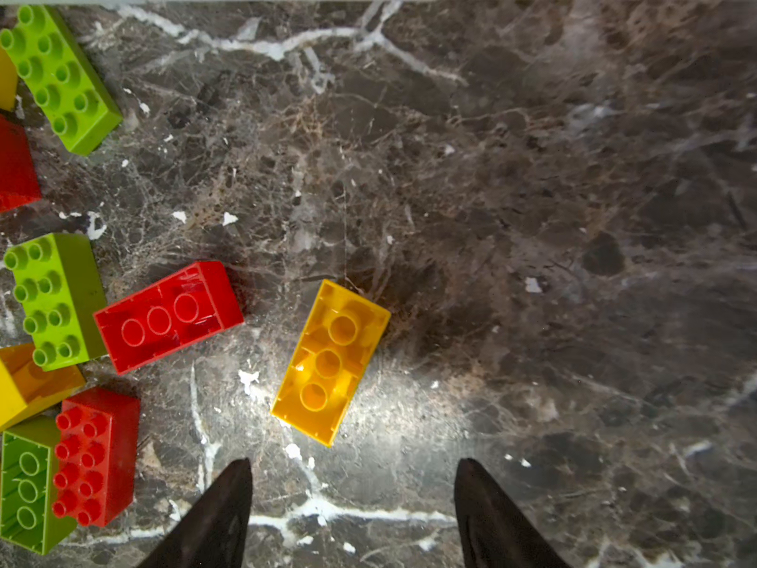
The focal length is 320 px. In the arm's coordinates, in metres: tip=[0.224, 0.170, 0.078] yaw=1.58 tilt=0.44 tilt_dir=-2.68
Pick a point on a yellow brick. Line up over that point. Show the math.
Yellow brick: pixel (330, 361)
Spot straight below the gripper: (374, 390)
Gap right in the picture ≈ -0.017 m
Gap up in the picture ≈ 0.020 m
Picture right, in the arm's axes = (cos(yaw), sin(yaw)) = (cos(1.58), sin(1.58)) = (-0.009, 1.000)
Picture up, in the arm's axes = (-sin(yaw), cos(yaw)) = (-1.000, -0.009)
Move = gap right × picture right + gap up × picture up = -0.017 × (-0.009, 1.000) + 0.020 × (-1.000, -0.009) = (-0.020, -0.017) m
Goal = tip + move = (0.224, 0.170) + (-0.020, -0.017) = (0.204, 0.153) m
Length of the move = √((-0.020)² + (-0.017)²) = 0.026 m
Lined up before the move (within 0.02 m)? 0.026 ≥ 0.02, so no
